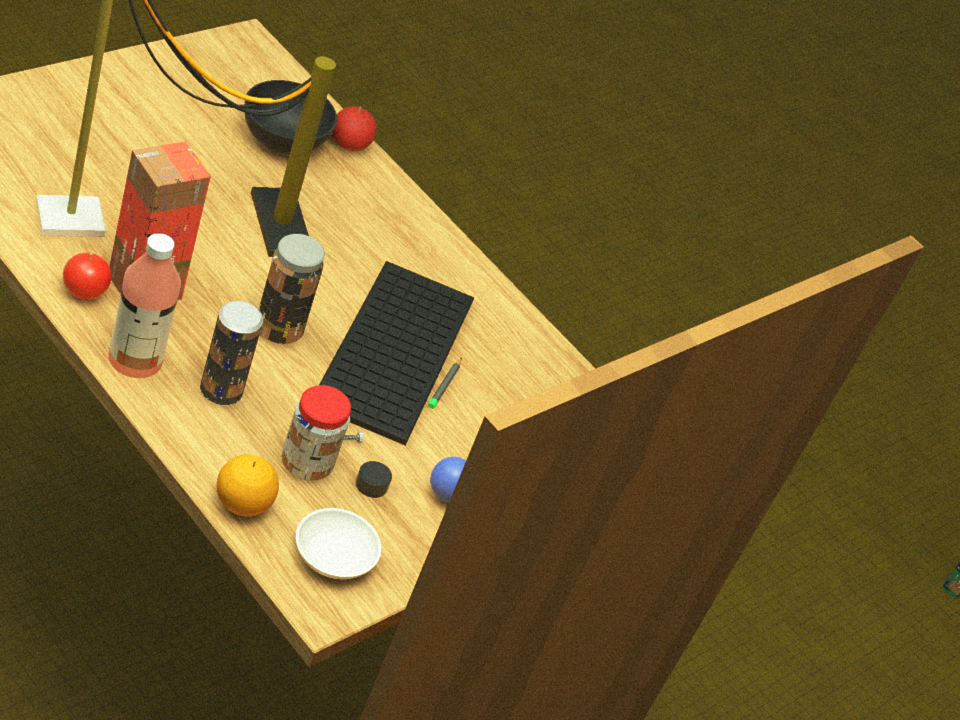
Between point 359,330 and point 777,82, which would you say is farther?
point 777,82

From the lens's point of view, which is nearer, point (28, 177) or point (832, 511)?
point (28, 177)

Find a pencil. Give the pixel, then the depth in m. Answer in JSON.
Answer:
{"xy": [444, 384], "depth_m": 2.390}

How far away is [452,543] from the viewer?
1775 mm

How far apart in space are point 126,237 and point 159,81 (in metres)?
0.455

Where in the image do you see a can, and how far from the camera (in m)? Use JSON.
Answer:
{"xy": [231, 353], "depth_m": 2.202}

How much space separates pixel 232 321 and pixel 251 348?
45mm

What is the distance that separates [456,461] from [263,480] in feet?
0.809

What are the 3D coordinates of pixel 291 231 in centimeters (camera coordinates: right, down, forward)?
(-25.4, -17.3, 250.7)

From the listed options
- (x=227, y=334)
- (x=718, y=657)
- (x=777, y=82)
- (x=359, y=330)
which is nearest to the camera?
(x=227, y=334)

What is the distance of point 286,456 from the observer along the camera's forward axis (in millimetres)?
2210

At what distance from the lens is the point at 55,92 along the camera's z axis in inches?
102.26

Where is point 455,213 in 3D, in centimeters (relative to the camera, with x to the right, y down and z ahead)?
(-5.4, -32.1, 407.9)

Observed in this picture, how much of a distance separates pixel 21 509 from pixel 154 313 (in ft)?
3.664

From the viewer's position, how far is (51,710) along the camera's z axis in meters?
2.924

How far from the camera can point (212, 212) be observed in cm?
251.3

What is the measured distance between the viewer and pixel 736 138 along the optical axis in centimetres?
459.4

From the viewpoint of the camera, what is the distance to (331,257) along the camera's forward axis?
2.516m

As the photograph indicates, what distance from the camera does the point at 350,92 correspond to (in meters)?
4.283
